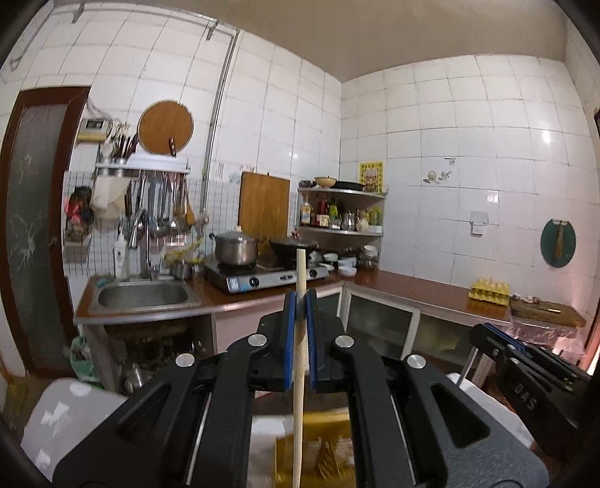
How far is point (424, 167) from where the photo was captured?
1.611 m

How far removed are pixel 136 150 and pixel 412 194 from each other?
1987 mm

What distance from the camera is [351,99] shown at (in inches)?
82.51

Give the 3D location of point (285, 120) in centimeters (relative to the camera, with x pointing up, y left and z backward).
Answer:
(98.6, 11.6, -174.9)

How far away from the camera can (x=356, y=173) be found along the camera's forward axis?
211.2 cm

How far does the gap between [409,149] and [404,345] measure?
1.511 metres

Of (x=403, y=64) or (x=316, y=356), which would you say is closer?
(x=316, y=356)

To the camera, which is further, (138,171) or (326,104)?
(326,104)

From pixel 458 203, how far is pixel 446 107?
817 mm

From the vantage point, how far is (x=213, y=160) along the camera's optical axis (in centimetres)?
138.9

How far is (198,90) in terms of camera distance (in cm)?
121.8

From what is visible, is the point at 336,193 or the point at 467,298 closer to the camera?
the point at 467,298

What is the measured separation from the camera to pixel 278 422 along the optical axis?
0.349m

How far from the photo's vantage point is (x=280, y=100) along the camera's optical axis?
1.681 metres

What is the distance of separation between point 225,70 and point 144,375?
2.005m

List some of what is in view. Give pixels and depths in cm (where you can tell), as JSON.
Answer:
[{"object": "brown door", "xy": [33, 225]}, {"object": "pale wooden chopstick", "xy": [300, 380], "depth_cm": 12.1}, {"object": "corner shelf", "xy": [340, 211], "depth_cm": 201.1}, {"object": "sink", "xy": [144, 294], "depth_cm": 89.3}, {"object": "pot", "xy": [236, 248], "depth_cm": 117.6}, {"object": "yellow slotted basket", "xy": [330, 446]}]

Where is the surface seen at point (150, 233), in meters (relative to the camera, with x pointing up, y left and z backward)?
(0.033, 0.820, -1.086)

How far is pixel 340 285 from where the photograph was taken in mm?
1497
